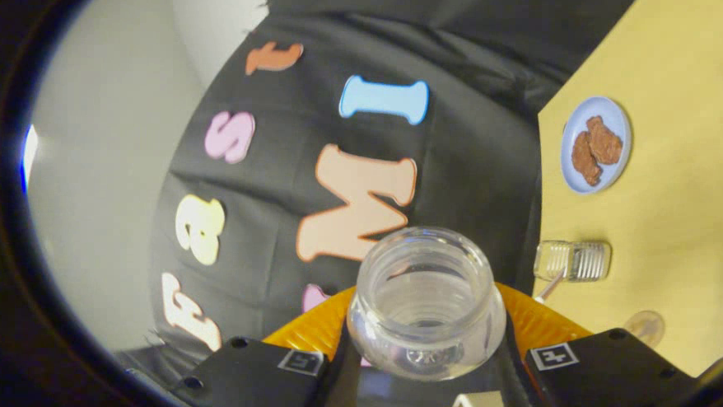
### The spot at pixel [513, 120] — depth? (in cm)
70.3

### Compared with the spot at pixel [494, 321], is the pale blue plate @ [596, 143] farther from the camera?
yep

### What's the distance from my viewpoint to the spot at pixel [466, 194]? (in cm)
69.4

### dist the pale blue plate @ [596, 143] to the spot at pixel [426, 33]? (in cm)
93.3

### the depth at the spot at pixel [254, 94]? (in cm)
99.1

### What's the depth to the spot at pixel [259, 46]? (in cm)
116.0

